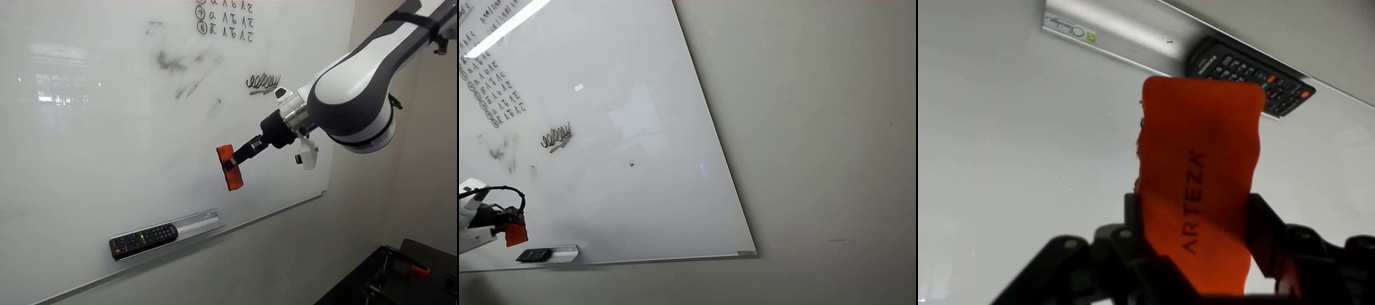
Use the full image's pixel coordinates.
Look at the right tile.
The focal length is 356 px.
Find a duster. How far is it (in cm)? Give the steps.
Pixel: (1200, 126)
Edge pixels: (1138, 181), (1249, 190)
Size in pixels = √((1249 − 1138)² + (190 − 181)²) = 111 px
Actual size ≈ 4.9 cm
Distance from the camera = focal length × actual size ÷ size in pixels = 356 × 4.9 ÷ 111 = 15.7 cm
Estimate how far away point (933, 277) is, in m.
0.312
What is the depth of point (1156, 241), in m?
0.157
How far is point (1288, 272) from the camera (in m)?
0.108
